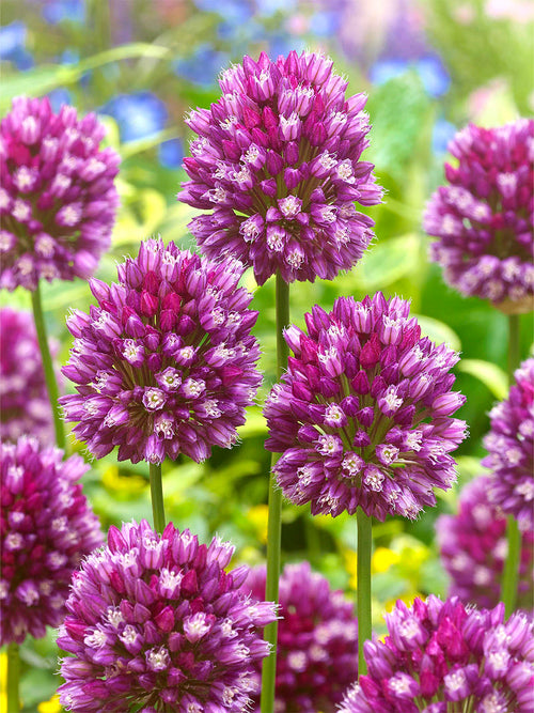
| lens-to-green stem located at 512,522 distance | 13 inches |
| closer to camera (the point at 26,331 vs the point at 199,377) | The point at 199,377 |
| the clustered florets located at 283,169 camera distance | 11 inches |
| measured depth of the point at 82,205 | 13 inches |
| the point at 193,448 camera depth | 10 inches |
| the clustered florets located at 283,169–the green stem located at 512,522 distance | 4 inches |
